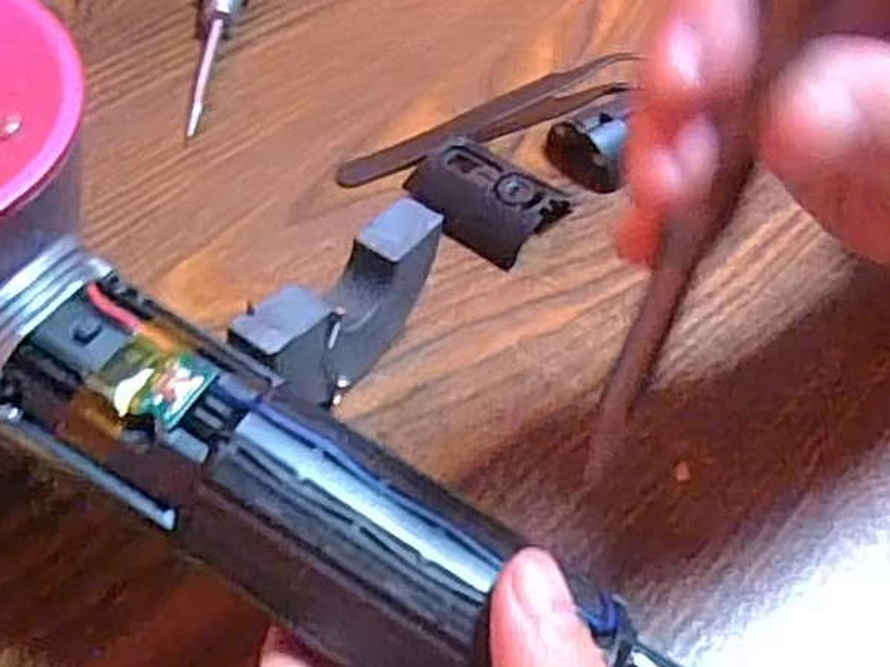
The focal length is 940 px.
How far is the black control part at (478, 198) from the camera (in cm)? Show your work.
Opposite edges: (420, 161), (542, 234)
True span ≈ 4.3 cm
Span in the image = √((542 − 420)² + (234 − 161)²) = 142 px
Distance = focal length × true span ÷ span in the image = 940 × 4.3 ÷ 142 = 28.5 cm
